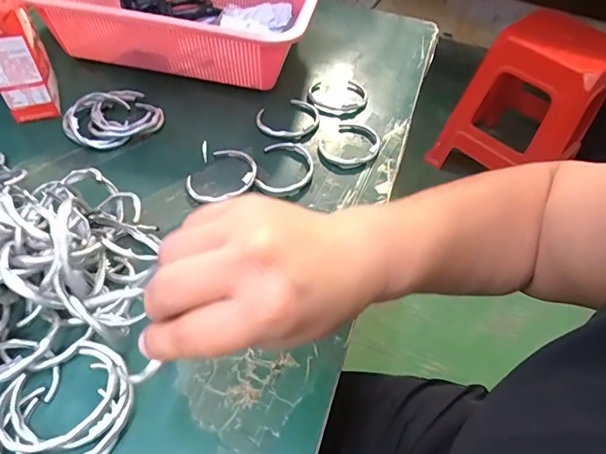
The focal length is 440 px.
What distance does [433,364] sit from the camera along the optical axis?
107.5 centimetres

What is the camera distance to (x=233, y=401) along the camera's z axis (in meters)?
0.28

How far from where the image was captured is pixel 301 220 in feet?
0.69

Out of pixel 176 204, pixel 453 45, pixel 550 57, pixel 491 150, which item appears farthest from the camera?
pixel 453 45

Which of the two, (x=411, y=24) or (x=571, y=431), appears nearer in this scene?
(x=571, y=431)

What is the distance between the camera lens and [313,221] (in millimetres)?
217

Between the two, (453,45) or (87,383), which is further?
(453,45)

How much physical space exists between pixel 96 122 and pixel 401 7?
70.13 inches

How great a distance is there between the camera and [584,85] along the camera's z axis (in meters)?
1.17

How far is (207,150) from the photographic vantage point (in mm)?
420

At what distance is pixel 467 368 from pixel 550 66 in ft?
2.57

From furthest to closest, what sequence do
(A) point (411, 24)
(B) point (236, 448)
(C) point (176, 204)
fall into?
(A) point (411, 24) > (C) point (176, 204) > (B) point (236, 448)

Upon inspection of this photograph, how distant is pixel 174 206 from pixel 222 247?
0.680 feet

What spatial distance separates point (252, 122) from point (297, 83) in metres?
0.09

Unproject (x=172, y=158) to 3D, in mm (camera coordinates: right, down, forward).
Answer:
(-123, -65, 416)

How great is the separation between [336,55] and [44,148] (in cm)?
34.4

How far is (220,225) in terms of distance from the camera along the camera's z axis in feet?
0.65

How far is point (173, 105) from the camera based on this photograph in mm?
456

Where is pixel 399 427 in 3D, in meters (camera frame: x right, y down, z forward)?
(0.081, 0.170, 0.372)

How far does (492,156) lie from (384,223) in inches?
49.09

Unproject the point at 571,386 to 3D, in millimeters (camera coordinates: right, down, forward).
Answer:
(111, 66, 181)

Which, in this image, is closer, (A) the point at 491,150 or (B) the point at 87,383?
(B) the point at 87,383

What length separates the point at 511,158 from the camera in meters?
1.35
